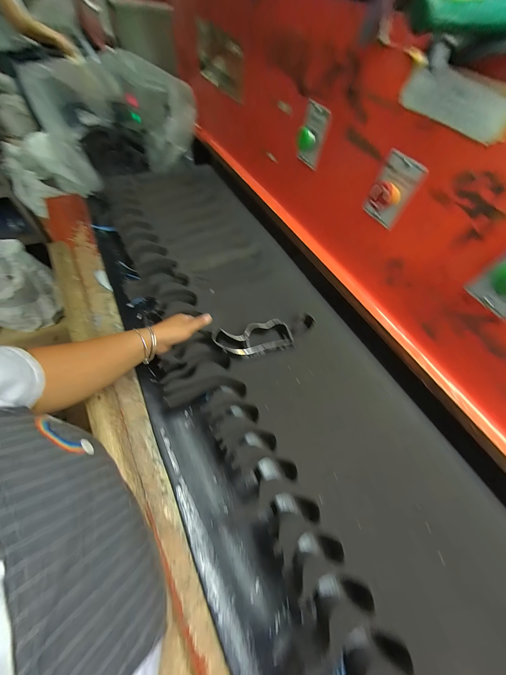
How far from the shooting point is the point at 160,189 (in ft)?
2.379

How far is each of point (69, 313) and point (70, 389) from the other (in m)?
0.227

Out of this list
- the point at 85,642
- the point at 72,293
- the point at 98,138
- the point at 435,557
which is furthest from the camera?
the point at 98,138

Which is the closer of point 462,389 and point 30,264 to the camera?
point 462,389

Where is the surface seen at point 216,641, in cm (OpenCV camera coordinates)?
(-5.0, 41.4, 31.7)

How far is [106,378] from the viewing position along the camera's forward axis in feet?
1.234

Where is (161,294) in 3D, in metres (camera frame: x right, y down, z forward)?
(-0.200, -0.093, 0.508)

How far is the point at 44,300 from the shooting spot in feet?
4.769

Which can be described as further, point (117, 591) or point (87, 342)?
point (87, 342)

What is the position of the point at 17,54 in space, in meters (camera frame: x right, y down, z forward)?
(-1.060, -1.274, 1.046)

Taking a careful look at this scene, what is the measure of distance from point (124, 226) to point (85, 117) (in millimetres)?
419

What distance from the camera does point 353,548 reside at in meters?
0.367

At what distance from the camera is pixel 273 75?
0.543 m

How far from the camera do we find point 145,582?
7.87 inches

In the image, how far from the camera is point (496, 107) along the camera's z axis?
0.823 ft

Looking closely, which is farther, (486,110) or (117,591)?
(486,110)

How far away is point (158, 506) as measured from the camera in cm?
38.6

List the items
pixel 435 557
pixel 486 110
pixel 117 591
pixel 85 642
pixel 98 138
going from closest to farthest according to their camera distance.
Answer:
pixel 85 642 < pixel 117 591 < pixel 486 110 < pixel 435 557 < pixel 98 138

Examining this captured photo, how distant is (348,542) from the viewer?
1.209ft

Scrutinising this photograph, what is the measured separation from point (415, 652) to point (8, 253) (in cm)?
184.9

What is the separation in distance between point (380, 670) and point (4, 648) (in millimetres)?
393

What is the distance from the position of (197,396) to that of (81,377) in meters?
0.194

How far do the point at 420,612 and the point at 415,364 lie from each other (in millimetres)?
359
